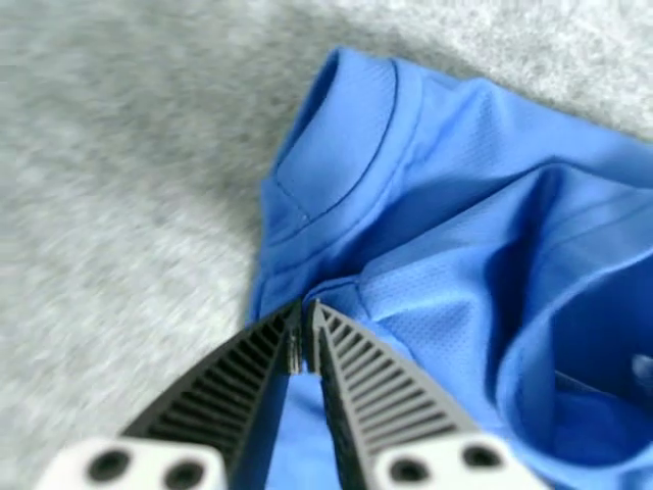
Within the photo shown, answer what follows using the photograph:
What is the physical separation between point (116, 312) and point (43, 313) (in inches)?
0.97

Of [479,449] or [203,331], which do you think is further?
[203,331]

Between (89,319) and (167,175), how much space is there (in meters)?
0.056

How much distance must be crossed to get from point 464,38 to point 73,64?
0.415ft

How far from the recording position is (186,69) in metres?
0.150

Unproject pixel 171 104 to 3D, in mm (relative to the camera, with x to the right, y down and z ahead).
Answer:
(-50, -46, 151)

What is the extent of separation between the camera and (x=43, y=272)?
0.512 feet

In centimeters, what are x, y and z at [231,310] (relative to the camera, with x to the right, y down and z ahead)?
(-3.3, 2.2, 15.9)

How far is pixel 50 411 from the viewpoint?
0.530ft

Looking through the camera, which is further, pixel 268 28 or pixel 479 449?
pixel 268 28

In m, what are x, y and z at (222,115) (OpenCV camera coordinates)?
(-0.034, -0.043, 0.152)

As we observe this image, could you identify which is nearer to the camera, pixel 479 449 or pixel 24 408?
pixel 479 449

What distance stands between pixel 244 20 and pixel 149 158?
5.4 cm

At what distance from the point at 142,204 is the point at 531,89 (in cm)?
13.5

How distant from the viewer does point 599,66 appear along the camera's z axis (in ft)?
0.503

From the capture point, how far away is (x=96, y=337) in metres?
0.159

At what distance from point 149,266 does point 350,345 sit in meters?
0.083

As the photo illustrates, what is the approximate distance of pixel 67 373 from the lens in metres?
0.160

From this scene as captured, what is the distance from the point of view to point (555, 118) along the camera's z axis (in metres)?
0.150

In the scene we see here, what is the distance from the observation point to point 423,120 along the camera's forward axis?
14.2 centimetres

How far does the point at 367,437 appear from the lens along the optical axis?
8.1 centimetres
